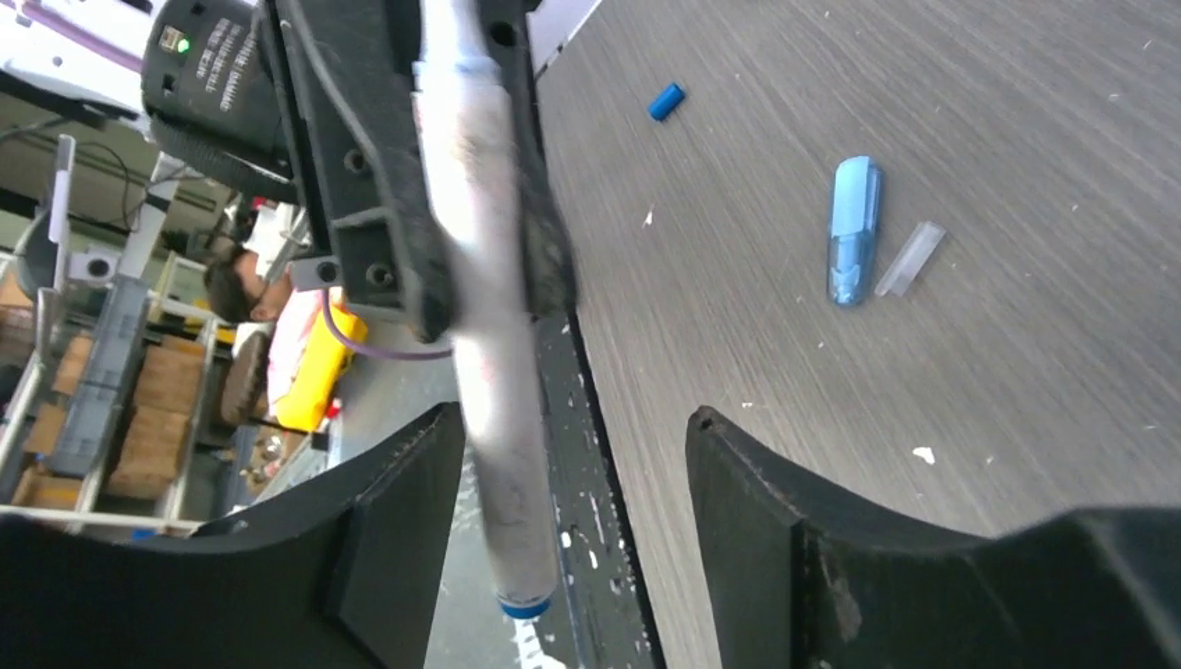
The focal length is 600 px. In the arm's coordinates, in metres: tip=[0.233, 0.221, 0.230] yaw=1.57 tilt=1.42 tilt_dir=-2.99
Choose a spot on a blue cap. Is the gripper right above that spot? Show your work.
Blue cap: pixel (666, 101)
Spot straight below the gripper: (899, 526)
Error right in the image ≈ -0.098 m
Error up in the image ≈ 0.357 m
Image right, in the arm's axes = (cos(yaw), sin(yaw)) = (cos(1.57), sin(1.57)) = (0.001, 1.000)
Image up, in the arm's axes = (-sin(yaw), cos(yaw)) = (-1.000, 0.001)
Move = error right · image right + error up · image up = -0.098 · (0.001, 1.000) + 0.357 · (-1.000, 0.001) = (-0.357, -0.098) m
Target = tip + move = (0.233, 0.221) + (-0.357, -0.098) = (-0.124, 0.123) m
Length of the move = √((-0.357)² + (-0.098)²) = 0.370 m
Lined up (within 0.02 m)? 0.370 ≥ 0.02, so no
